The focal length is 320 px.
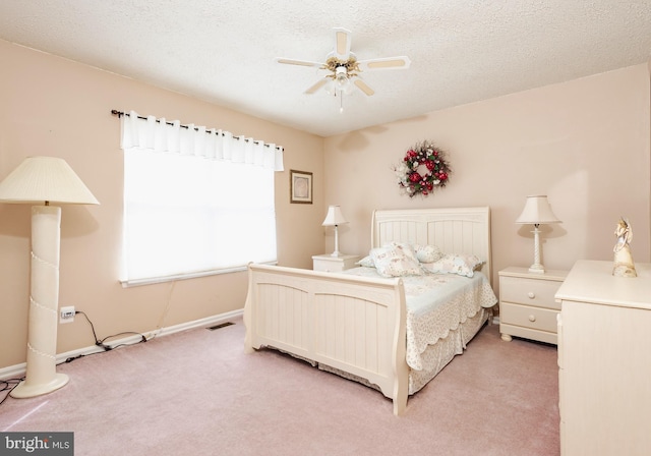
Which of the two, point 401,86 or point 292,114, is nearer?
point 401,86

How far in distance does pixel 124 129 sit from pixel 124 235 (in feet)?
3.17

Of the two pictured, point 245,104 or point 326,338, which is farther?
point 245,104

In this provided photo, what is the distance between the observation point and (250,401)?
6.68 ft

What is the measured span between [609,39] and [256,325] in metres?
3.57

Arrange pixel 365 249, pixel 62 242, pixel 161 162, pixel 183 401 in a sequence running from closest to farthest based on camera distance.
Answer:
pixel 183 401 < pixel 62 242 < pixel 161 162 < pixel 365 249

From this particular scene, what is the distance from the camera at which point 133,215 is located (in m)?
3.01

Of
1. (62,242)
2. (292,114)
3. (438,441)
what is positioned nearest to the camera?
(438,441)

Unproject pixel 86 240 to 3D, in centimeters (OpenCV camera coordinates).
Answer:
(-205, 11, 275)

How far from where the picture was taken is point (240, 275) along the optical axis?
3920mm

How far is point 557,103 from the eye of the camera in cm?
320

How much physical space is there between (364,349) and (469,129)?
9.53ft

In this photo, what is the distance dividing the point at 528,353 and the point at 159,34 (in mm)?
3845

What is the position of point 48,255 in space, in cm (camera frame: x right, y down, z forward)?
(-191, 19, 221)

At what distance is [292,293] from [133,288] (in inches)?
64.1

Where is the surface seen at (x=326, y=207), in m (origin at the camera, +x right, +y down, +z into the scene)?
(0.01, -0.33, 5.14)

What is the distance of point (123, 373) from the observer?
2.43m

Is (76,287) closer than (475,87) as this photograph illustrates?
Yes

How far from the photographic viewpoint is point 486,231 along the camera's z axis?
3.48 meters

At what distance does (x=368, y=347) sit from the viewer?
6.84 feet

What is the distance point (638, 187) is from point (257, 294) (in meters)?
3.51

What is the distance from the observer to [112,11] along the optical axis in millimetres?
2053

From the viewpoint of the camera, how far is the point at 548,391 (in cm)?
212
